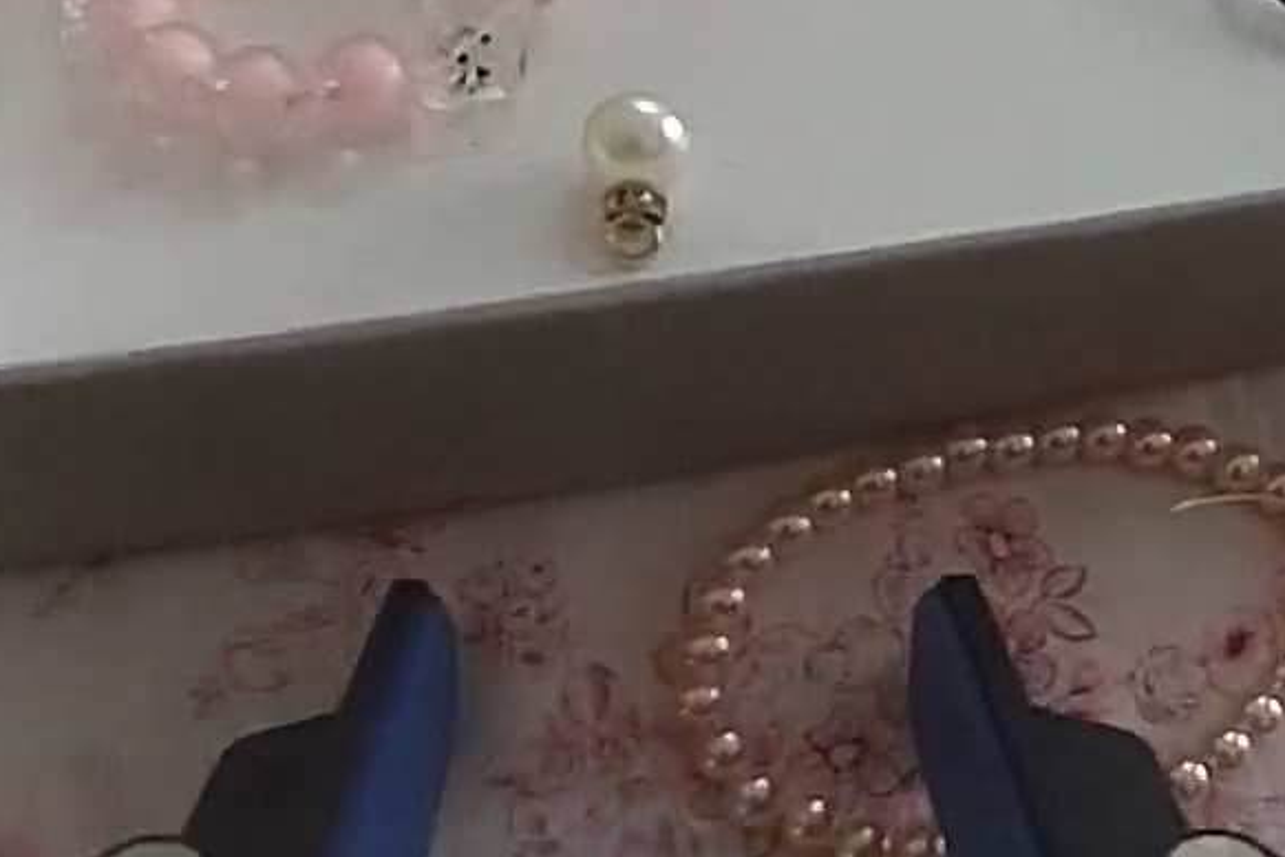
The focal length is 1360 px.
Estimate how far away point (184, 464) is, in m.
0.120
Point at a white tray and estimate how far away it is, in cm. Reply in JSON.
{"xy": [1005, 149], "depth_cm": 16.9}
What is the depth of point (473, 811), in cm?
11.7
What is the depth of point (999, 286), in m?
0.121
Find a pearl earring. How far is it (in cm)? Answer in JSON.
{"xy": [639, 149], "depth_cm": 15.6}
